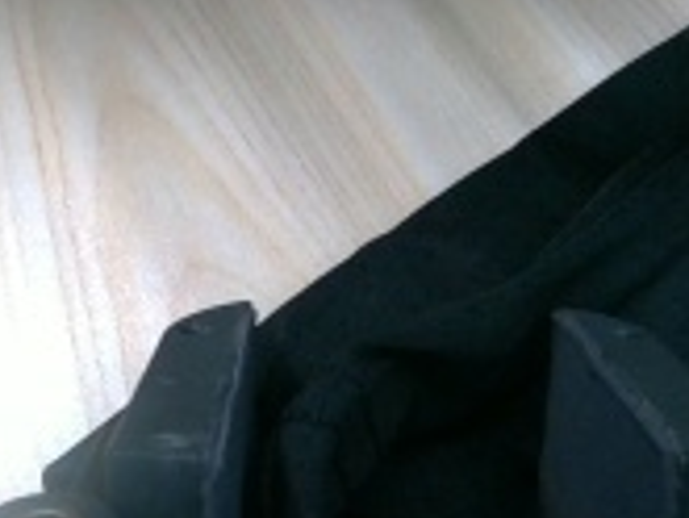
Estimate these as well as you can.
depth diff point [357, 398] - point [666, 449] = 29 millimeters.
d(point [357, 398], point [73, 181]) = 70 millimeters.
point [298, 432] depth estimate = 94 millimeters.
Euclidean distance point [666, 449] to point [39, 106] = 120 millimeters.
